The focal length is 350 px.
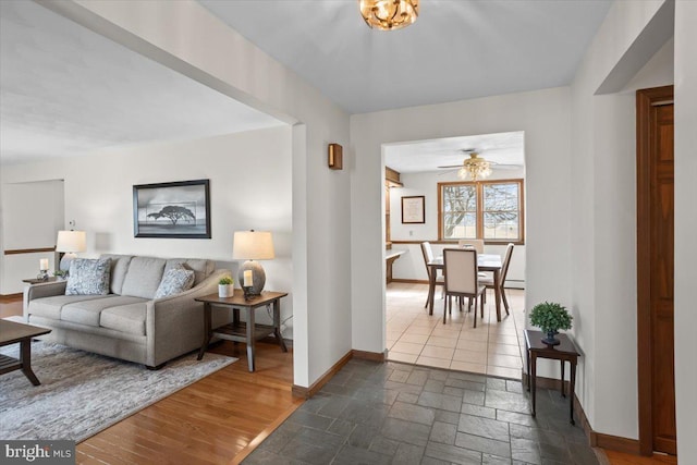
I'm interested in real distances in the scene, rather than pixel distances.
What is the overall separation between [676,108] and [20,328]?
4.44 m

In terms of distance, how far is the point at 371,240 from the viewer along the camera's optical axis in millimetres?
3387

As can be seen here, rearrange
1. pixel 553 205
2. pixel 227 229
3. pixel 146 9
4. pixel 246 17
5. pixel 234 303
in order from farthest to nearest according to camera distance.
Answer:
pixel 227 229, pixel 234 303, pixel 553 205, pixel 246 17, pixel 146 9

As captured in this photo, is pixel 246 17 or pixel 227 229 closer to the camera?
pixel 246 17

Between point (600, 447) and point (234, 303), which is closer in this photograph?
point (600, 447)

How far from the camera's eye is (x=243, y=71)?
2.02m

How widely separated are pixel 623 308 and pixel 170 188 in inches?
189

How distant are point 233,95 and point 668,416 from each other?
3.08 metres

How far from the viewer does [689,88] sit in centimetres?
104

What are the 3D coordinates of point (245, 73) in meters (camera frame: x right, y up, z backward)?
(-0.60, 0.93, -2.04)

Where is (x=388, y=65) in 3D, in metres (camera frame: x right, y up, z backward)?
(0.27, 1.14, -2.39)

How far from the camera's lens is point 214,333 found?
349cm

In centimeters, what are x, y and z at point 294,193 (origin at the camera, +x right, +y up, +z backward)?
(-42, 30, -269)

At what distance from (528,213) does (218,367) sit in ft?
10.0

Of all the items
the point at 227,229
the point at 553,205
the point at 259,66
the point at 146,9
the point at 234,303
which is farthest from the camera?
the point at 227,229

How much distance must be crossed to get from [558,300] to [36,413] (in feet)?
13.0

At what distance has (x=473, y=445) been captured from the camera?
210cm

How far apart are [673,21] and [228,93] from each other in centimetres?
206

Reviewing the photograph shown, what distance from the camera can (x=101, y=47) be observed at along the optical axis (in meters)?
2.12

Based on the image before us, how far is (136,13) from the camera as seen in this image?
1.41 meters

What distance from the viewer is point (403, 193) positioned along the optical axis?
7891mm

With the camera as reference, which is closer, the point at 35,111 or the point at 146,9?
the point at 146,9

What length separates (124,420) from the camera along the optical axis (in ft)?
7.80
